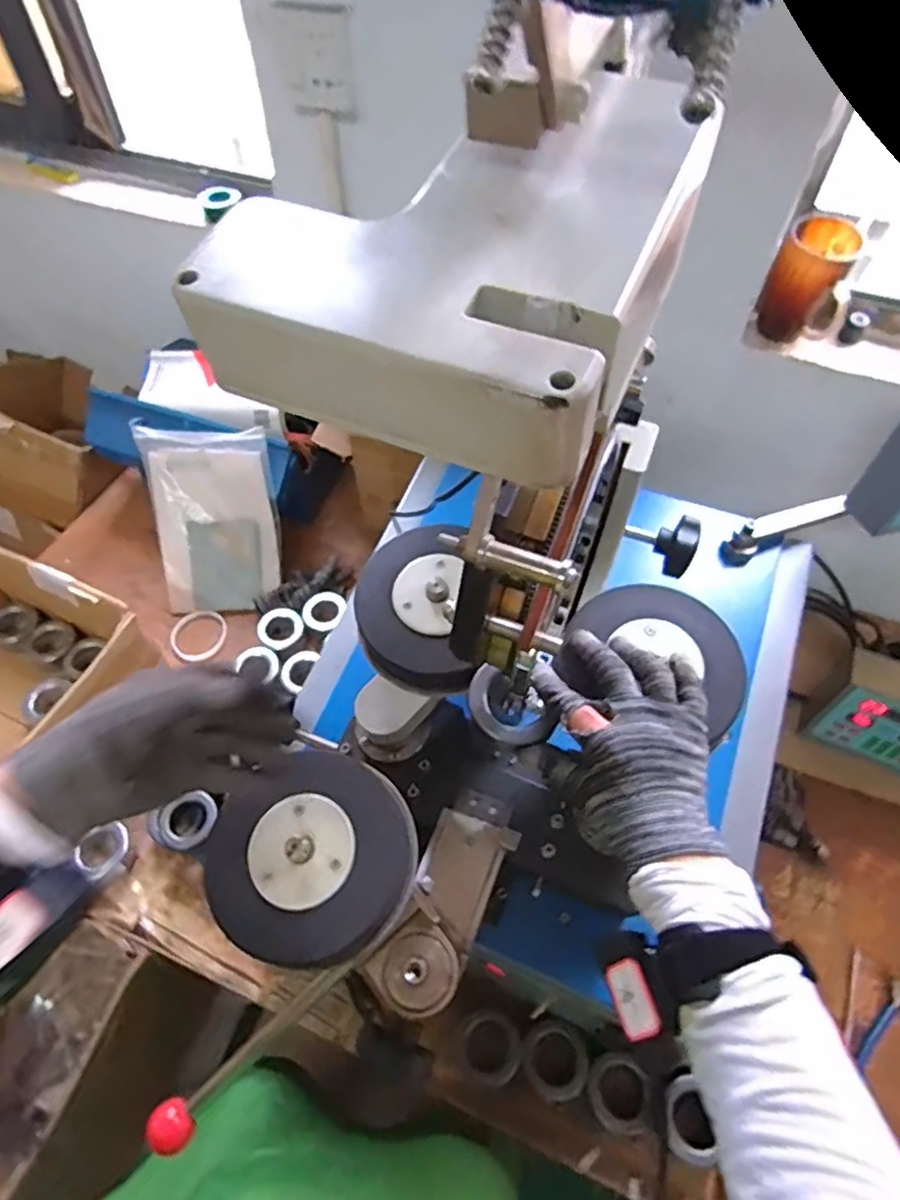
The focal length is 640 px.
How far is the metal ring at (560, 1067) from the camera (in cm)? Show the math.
Edge pixels: (554, 1019), (554, 1104)
Real size ≈ 8.9 cm
Apparent size = 1104 - 1019 = 85 px
Depth = focal length * real size / apparent size = 640 * 8.9 / 85 = 67.0 cm
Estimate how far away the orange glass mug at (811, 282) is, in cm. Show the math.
Edge pixels: (852, 221), (759, 336)
Real size ≈ 17.7 cm
Apparent size = sqrt((852 - 759)^2 + (336 - 221)^2) = 148 px
Depth = focal length * real size / apparent size = 640 * 17.7 / 148 = 76.5 cm
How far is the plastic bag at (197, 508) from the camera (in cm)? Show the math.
Edge pixels: (198, 432), (224, 613)
Real size ≈ 28.2 cm
Apparent size = sqrt((224 - 198)^2 + (613 - 432)^2) = 183 px
Depth = focal length * real size / apparent size = 640 * 28.2 / 183 = 98.6 cm
